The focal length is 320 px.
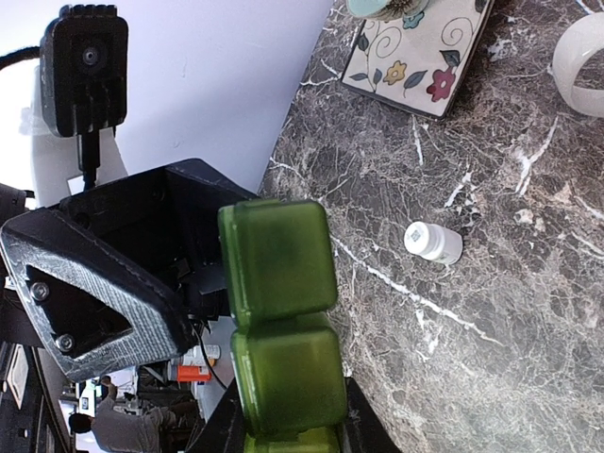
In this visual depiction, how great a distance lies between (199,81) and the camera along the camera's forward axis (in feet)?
1.828

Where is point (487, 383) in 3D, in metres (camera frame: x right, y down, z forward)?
(0.151, 0.122, 0.201)

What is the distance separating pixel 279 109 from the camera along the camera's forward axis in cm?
62.7

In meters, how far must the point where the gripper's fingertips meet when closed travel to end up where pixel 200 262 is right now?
0.079

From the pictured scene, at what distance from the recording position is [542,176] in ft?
0.626

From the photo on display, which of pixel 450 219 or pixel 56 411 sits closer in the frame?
pixel 450 219

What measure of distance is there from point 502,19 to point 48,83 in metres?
0.350

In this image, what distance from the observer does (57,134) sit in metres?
0.103

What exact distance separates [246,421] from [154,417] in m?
3.193

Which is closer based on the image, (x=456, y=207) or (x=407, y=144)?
(x=456, y=207)

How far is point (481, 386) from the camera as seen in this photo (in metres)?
0.205

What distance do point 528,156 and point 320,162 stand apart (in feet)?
1.006

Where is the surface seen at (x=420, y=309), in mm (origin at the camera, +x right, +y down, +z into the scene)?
(118, 76, 278)

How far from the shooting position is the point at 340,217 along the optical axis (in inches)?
16.13

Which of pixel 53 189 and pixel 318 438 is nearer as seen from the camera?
pixel 318 438

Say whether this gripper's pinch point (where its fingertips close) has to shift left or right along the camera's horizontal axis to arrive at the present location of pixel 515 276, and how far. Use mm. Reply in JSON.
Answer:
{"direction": "right", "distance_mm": 166}

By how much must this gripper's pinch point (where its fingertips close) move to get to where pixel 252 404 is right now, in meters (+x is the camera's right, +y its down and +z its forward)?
(-0.010, -0.012, -0.028)

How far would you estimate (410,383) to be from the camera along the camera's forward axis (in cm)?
26.8

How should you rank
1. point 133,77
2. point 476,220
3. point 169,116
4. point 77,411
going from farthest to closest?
point 77,411
point 169,116
point 133,77
point 476,220

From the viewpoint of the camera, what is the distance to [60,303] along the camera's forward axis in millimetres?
92

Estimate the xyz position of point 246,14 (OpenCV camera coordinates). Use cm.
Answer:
(-8.6, -39.4, 50.8)

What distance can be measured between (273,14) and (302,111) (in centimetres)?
20.5

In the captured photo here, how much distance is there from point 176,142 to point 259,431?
632 millimetres

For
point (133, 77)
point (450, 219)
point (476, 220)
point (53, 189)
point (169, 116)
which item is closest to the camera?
point (53, 189)

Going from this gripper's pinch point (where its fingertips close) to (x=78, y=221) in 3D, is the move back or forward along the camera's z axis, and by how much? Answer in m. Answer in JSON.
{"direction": "forward", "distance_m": 0.017}

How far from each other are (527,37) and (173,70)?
559 mm

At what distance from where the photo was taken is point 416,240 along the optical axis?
235mm
